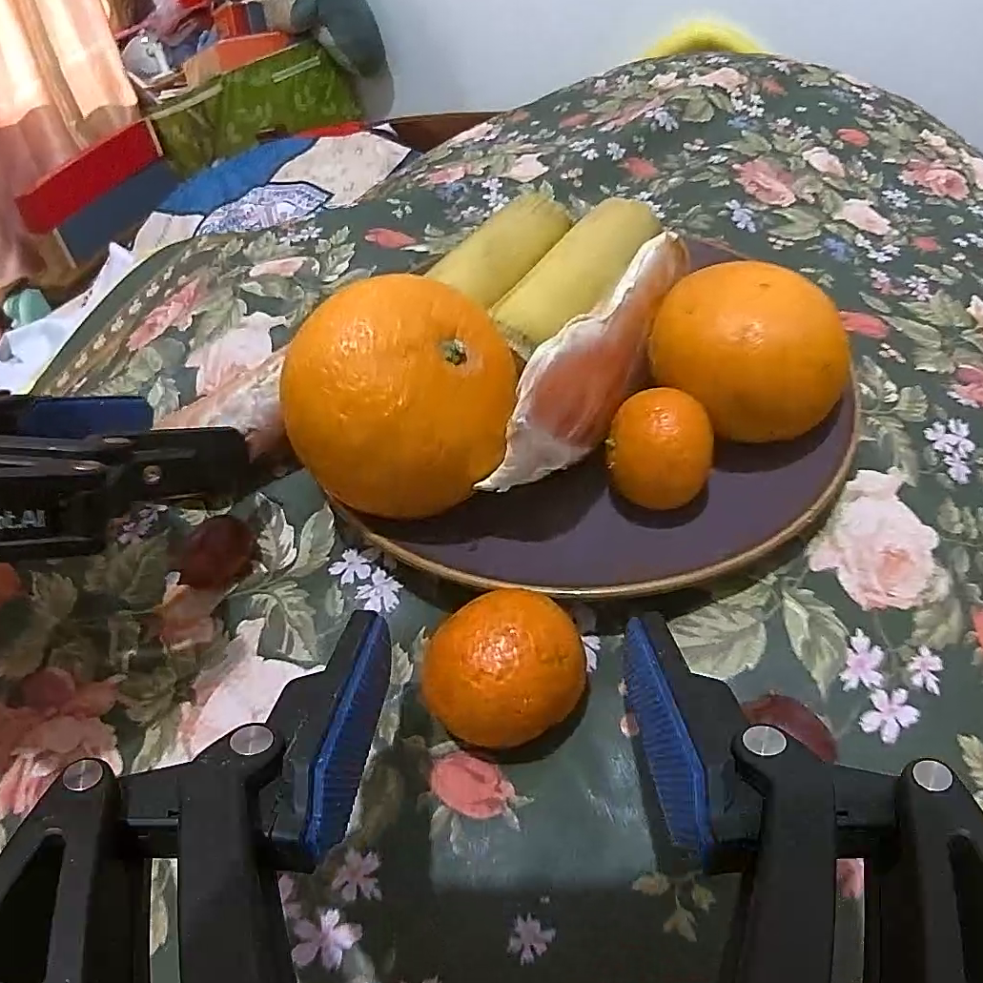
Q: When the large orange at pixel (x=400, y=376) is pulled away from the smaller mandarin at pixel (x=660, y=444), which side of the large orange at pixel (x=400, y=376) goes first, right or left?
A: left
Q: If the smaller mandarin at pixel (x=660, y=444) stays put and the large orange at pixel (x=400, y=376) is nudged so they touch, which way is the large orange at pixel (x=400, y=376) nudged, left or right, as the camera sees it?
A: right
